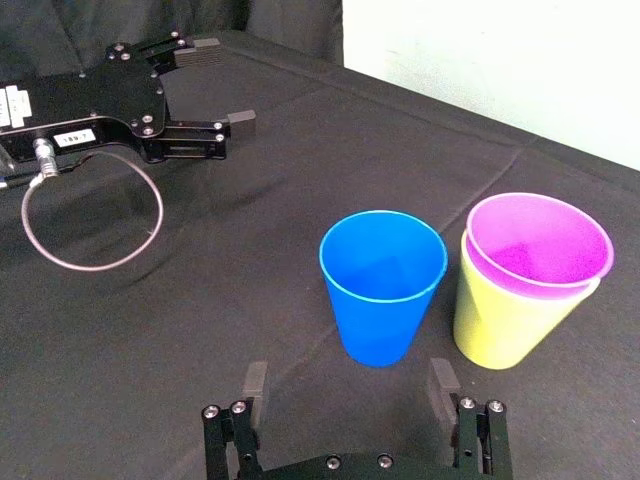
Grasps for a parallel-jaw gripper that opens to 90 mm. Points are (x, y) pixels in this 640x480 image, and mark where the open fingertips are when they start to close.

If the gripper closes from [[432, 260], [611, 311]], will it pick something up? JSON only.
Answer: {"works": true}

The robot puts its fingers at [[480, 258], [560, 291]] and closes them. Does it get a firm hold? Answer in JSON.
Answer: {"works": false, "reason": "too_narrow"}

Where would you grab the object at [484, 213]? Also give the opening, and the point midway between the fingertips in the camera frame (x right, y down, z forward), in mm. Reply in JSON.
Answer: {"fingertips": [[442, 242], [609, 312]], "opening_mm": 86, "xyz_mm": [102, 15, 206]}

